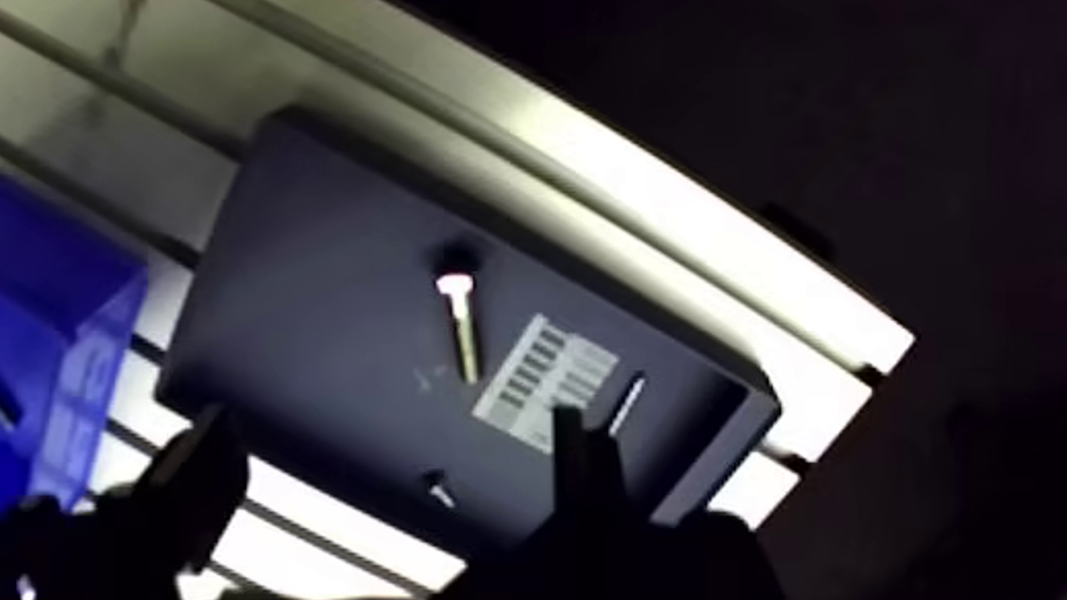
A grasp on the white label requires a jaw opening of about 3.5 cm.
The distance from the camera to the dark tray is 29.8 cm.
